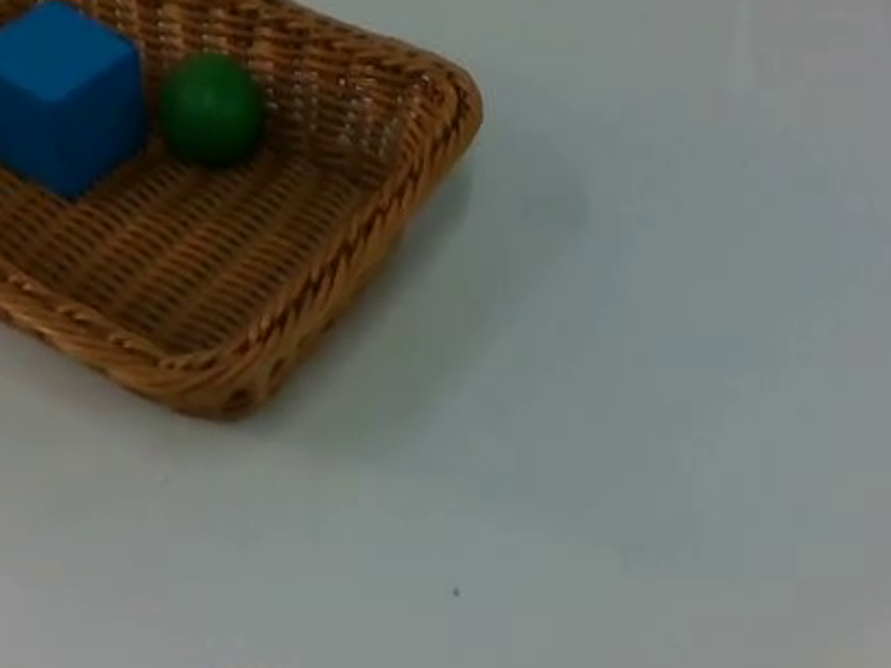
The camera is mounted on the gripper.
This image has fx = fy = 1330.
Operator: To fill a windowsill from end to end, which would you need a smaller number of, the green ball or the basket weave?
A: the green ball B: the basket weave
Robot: B: the basket weave
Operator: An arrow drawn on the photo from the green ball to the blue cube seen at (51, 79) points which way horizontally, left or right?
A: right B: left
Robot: B: left
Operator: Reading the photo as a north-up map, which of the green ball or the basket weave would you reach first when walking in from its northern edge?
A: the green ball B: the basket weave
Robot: A: the green ball
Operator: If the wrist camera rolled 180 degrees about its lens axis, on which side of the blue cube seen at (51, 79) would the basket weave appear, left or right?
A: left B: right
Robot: A: left
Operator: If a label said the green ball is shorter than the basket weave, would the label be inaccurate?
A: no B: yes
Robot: A: no
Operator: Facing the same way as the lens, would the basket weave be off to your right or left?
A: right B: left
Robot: B: left
